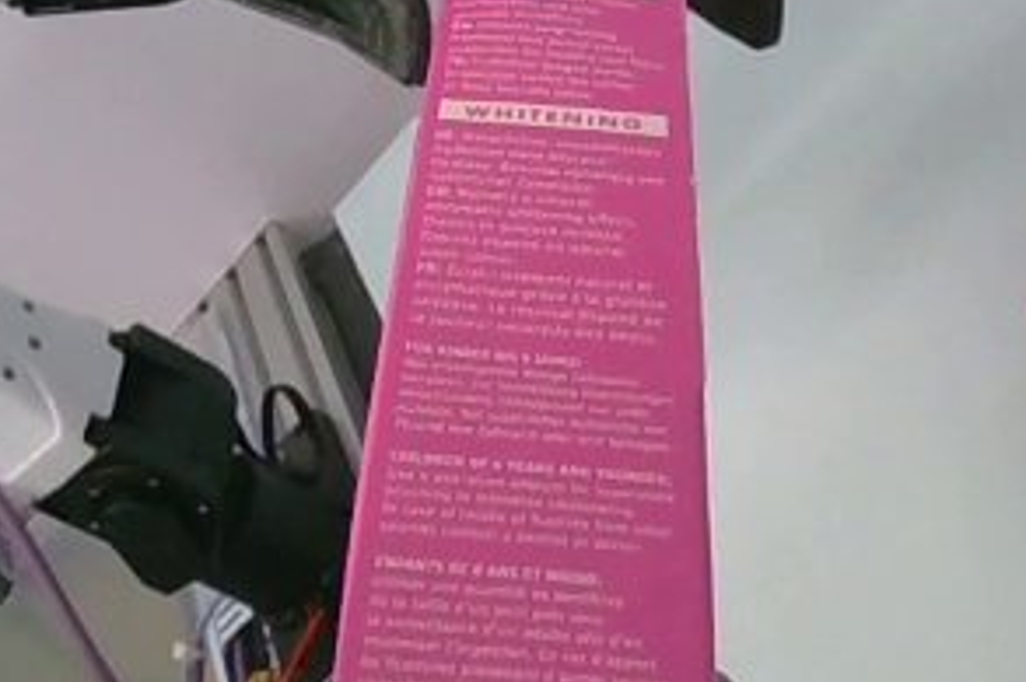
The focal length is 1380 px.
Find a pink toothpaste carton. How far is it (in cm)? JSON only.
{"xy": [527, 676], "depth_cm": 11.5}
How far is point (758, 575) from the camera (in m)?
0.479
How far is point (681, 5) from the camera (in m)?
0.175
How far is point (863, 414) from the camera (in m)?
0.480
